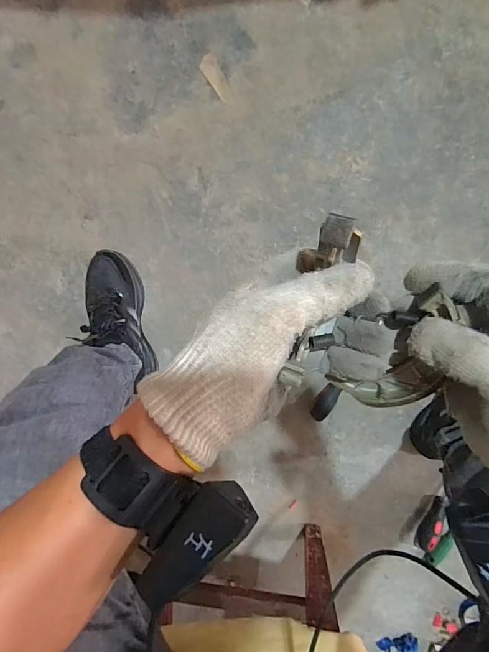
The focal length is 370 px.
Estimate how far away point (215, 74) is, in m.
0.650
